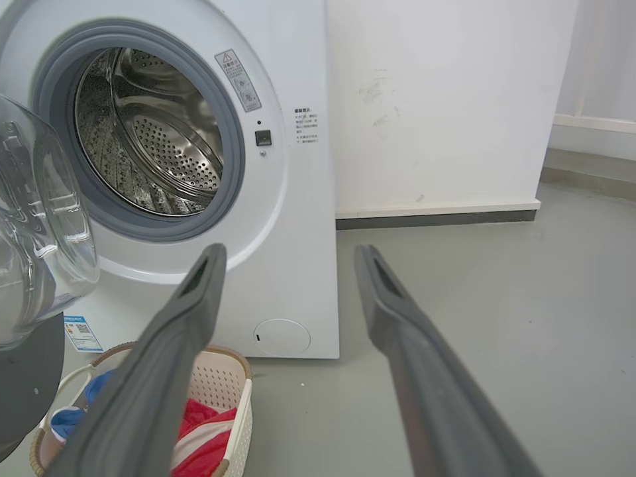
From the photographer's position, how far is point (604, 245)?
3.369 feet

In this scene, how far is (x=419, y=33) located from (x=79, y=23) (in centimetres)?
81.4

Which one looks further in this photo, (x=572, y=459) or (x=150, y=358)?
(x=572, y=459)

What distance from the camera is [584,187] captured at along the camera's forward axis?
136.6 centimetres

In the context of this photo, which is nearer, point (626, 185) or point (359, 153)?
point (359, 153)

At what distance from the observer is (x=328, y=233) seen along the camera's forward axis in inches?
20.70

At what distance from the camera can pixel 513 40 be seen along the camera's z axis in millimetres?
900

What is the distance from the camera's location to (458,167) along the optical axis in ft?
3.546

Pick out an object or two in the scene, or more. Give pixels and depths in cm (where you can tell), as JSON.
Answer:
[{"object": "laundry basket", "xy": [242, 391]}, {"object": "steel drum", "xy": [154, 146], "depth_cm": 84.5}]

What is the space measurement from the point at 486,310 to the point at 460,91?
0.609 meters

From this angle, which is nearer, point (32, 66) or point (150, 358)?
point (150, 358)

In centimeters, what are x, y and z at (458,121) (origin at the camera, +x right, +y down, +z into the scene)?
(41.2, -34.8, 100.8)

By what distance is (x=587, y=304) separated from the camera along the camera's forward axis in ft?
2.708

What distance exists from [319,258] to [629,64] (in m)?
1.507

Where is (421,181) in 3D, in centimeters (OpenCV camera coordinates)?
(33.4, -18.7, 110.5)

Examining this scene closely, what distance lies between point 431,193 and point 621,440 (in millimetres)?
756

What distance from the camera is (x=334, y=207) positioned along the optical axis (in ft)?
1.654

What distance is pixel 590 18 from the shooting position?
126.3cm
